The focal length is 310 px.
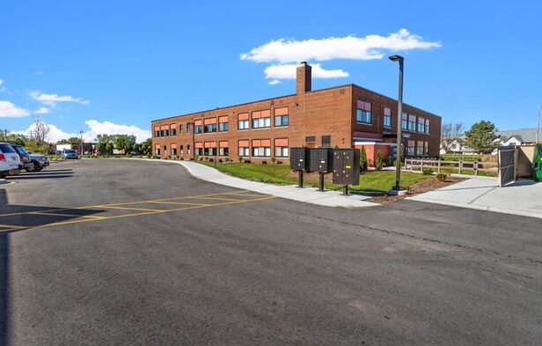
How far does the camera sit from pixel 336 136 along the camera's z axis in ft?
108

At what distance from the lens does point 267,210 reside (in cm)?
962

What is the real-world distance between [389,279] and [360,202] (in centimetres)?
709

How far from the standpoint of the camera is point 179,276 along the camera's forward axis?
4.54 m

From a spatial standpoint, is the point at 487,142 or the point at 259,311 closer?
the point at 259,311

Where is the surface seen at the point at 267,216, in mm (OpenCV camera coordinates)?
(-109, 1242, 8859)

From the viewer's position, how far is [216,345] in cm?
293

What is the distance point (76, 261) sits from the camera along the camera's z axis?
5.11m

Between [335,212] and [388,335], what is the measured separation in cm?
644

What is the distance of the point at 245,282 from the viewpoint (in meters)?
4.38

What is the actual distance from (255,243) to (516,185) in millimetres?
15635

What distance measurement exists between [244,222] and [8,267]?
184 inches

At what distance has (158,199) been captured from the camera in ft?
38.4

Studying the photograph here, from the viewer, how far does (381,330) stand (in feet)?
10.6

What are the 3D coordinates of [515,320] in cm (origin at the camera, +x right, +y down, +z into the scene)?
(280, 168, 349)

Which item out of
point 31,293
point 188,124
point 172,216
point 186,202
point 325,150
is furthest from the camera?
point 188,124

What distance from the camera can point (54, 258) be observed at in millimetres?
5278

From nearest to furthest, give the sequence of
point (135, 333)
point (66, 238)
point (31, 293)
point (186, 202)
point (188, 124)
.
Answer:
1. point (135, 333)
2. point (31, 293)
3. point (66, 238)
4. point (186, 202)
5. point (188, 124)

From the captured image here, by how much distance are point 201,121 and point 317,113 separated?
26192mm

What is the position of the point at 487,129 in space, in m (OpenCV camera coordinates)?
(47.64, -9.47, 67.01)

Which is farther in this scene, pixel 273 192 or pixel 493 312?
pixel 273 192

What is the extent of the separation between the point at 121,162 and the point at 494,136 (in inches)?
2947

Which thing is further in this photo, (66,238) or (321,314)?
(66,238)
